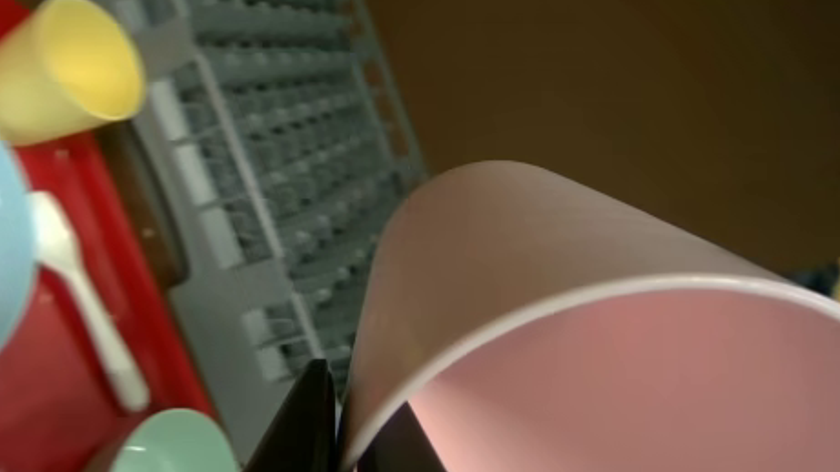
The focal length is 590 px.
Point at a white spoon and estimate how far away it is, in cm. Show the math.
Position in the image: (61, 257)
Edges: (31, 193), (134, 410)
Apparent size = √((134 - 31)² + (410 - 193)²) = 240 px
True size ≈ 15.5 cm
Depth = focal length · true size / apparent size = 590 · 15.5 / 240 = 38.1 cm
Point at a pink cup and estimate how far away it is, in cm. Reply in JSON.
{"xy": [618, 370], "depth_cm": 12.2}
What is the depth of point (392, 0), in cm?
99.3
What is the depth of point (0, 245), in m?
0.334
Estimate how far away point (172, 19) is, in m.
0.417
